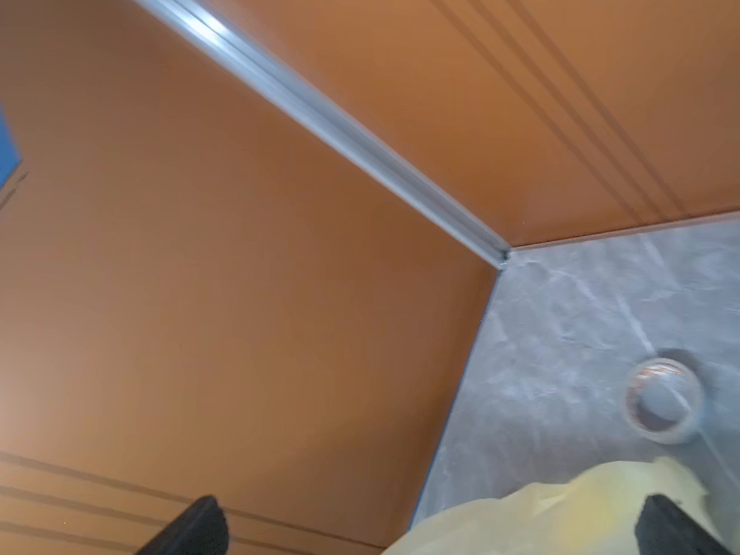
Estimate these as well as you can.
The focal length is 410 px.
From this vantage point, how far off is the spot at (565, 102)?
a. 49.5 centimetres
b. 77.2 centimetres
a
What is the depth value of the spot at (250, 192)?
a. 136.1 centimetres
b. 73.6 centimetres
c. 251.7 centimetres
b
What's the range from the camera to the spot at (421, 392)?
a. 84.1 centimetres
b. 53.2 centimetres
a
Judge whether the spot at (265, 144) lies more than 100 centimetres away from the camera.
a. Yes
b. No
b
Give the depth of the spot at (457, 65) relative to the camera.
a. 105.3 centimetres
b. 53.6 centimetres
b
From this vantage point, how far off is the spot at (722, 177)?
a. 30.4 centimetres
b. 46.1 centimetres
b
